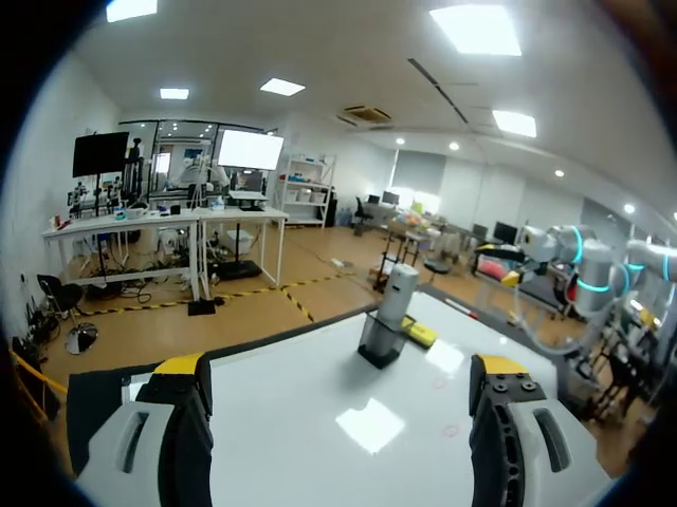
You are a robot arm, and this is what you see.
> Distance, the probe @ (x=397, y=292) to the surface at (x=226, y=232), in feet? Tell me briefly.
The vector from the probe @ (x=397, y=292) to the surface at (x=226, y=232) has a length of 10 ft.
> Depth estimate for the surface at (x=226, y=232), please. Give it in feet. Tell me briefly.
In camera coordinates, the surface at (x=226, y=232) has a depth of 9 ft.
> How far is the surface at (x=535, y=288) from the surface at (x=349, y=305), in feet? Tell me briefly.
The distance of the surface at (x=535, y=288) from the surface at (x=349, y=305) is about 6 ft.
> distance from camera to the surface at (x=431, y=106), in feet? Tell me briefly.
The surface at (x=431, y=106) has a depth from the camera of 8 ft.
